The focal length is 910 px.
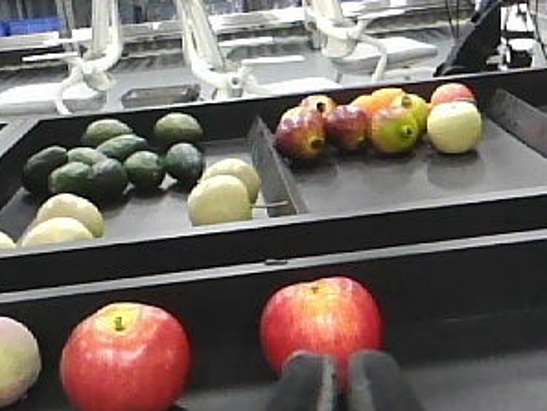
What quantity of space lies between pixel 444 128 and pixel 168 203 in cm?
42.7

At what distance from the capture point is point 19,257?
3.064 ft

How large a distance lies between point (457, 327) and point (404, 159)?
58.6 centimetres

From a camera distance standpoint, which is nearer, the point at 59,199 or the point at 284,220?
the point at 284,220

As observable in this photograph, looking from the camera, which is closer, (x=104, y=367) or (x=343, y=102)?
(x=104, y=367)

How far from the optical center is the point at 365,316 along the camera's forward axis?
71.8cm

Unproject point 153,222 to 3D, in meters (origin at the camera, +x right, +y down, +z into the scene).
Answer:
(-0.158, 0.022, 1.216)

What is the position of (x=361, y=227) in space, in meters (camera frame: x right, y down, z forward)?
(0.091, 0.023, 0.936)

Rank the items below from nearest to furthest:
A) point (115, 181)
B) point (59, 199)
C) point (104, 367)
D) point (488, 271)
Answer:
point (104, 367)
point (488, 271)
point (59, 199)
point (115, 181)

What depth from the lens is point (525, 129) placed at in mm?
1413

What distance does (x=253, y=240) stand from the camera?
93.6 cm

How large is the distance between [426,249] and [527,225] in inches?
6.56

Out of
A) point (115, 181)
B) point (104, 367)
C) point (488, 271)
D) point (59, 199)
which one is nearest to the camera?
point (104, 367)

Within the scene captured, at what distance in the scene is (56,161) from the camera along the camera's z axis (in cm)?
138.2

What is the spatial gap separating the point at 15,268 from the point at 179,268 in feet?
0.527

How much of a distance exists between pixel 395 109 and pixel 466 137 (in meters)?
0.126

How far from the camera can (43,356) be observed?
83.8 cm

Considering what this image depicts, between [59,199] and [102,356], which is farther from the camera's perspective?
[59,199]

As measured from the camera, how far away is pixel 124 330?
0.710 metres

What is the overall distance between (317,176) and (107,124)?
438 mm

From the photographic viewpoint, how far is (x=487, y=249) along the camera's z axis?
0.825 m

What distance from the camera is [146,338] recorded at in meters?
0.706

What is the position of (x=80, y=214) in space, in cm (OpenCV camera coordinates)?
(-22.4, 1.1, 108.1)
